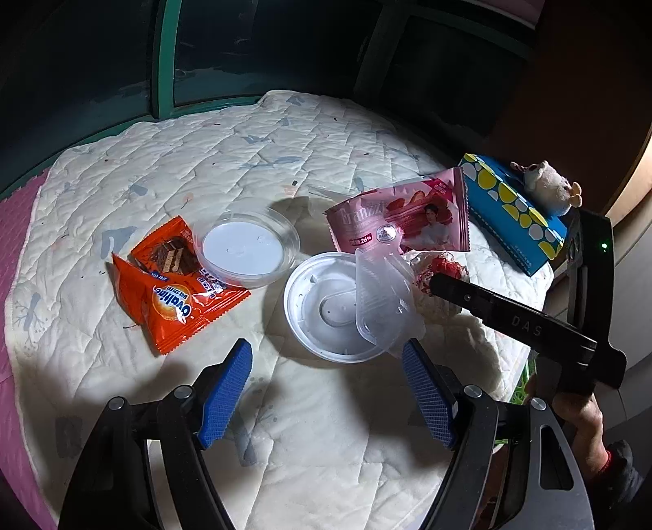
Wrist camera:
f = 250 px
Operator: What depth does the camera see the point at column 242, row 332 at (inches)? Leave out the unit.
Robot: 7.0
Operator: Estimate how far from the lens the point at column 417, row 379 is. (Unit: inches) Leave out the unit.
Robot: 3.7
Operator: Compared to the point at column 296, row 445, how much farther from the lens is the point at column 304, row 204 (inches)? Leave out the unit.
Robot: 5.6
